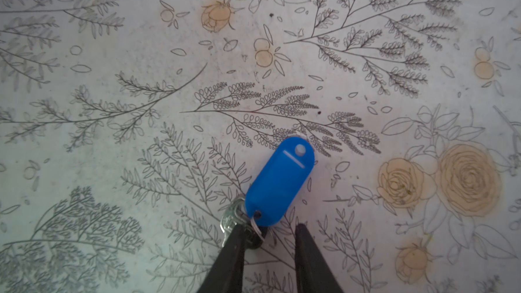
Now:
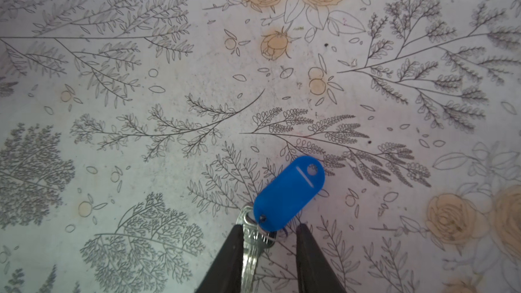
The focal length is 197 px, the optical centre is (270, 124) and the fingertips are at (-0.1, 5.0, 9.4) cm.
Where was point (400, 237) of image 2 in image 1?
[354, 206]
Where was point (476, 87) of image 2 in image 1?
[417, 53]
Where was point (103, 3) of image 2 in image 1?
out of view
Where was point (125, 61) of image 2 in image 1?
[39, 38]
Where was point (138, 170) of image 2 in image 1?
[59, 162]
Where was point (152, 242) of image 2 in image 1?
[80, 244]
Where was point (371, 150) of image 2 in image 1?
[321, 121]
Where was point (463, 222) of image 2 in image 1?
[412, 185]
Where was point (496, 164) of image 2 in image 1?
[439, 126]
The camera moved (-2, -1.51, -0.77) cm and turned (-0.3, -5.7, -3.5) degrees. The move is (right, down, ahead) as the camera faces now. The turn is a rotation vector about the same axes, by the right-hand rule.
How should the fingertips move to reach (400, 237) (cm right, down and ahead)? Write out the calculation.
In image 1: (354, 206)
Lens distortion: small
Corrected for the turn = (354, 206) rotated by (0.3, 5.7, 3.5) degrees = (373, 215)
Shift in x = 373 - 400 = -27 px
Pixels from centre = 373 - 270 = 103 px
Depth = (focal length * move right - pixels from centre * move ahead) / shift = (197 * (-2) - 103 * (-0.77)) / (-27) = (-394 - (-79.31)) / (-27) = -314.69 / (-27) = 11.7 cm
Right of the camera ~ 7.8 cm
Down from the camera ~ 6.3 cm
Offset = (right, down, depth) - fingertips = (7.8, 6.3, 11.7) - (-0.1, 5.0, 9.4) = (7.9, 1.3, 2.3) cm
Between the fingers? no
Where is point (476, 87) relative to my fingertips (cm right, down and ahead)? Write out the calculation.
In image 1: (417, 53)
Lens distortion: small
Corrected for the turn = (417, 53) rotated by (0.3, 5.7, 3.5) degrees = (455, 56)
Shift in y = 56 - 87 = -31 px
Pixels from centre = 56 - 124 = -68 px
Depth = (focal length * move down - pixels from centre * move ahead) / shift = (197 * (-1.51) - (-68) * (-0.77)) / (-31) = (-297.47 - 52.36) / (-31) = -349.83 / (-31) = 11.3 cm
Right of the camera = (x - centre x) * depth / focal length = (476 - 270) * 11.3 / 197 = 11.8 cm
Down from the camera = (y - centre y) * depth / focal length = (87 - 124) * 11.3 / 197 = -2.1 cm
Offset = (right, down, depth) - fingertips = (11.8, -2.1, 11.3) - (-0.1, 5.0, 9.4) = (11.9, -7.1, 1.9) cm
Between the fingers? no
